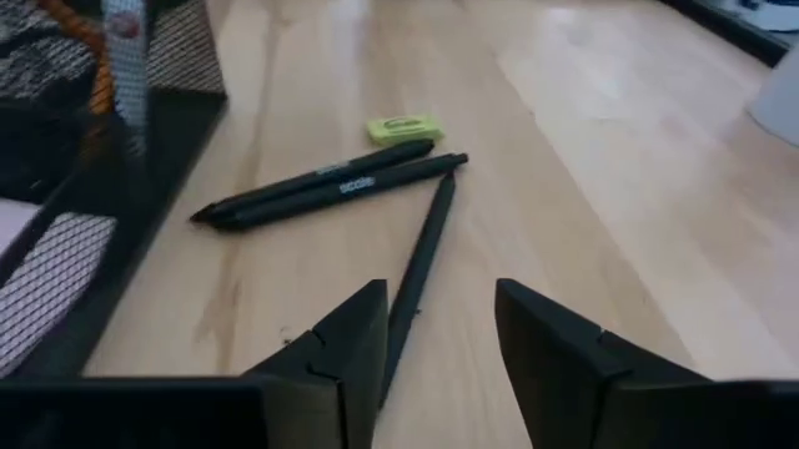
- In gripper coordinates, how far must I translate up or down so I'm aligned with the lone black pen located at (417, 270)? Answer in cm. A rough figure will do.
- Down: 3 cm.
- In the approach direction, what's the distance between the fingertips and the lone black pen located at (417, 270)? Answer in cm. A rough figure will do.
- 7 cm.
